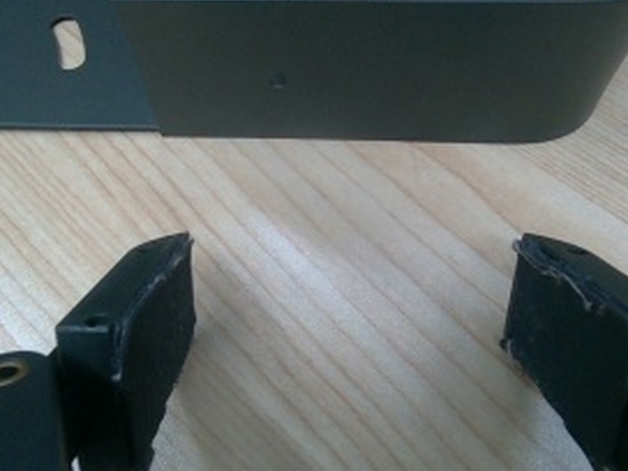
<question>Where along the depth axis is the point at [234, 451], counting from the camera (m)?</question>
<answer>0.094</answer>
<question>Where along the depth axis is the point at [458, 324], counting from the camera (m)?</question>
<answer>0.107</answer>
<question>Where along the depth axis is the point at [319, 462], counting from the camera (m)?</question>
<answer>0.093</answer>
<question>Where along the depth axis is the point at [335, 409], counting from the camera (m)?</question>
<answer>0.098</answer>
